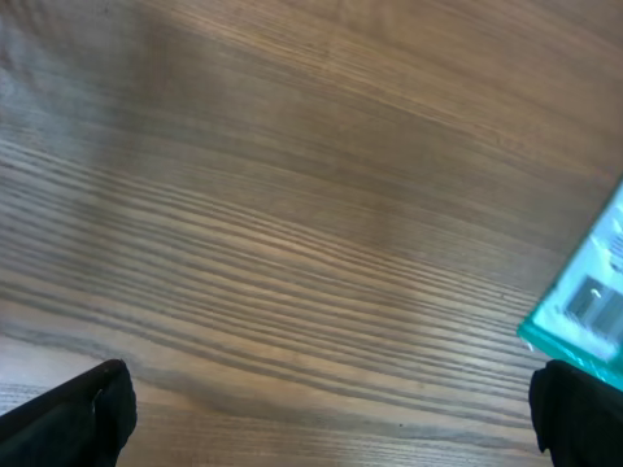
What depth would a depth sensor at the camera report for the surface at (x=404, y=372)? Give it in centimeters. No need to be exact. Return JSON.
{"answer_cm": 34}
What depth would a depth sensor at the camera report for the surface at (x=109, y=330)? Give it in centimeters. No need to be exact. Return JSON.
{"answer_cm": 30}
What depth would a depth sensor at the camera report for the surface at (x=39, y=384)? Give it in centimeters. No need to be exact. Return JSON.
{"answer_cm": 28}
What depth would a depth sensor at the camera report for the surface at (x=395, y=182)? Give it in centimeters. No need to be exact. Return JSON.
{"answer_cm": 35}
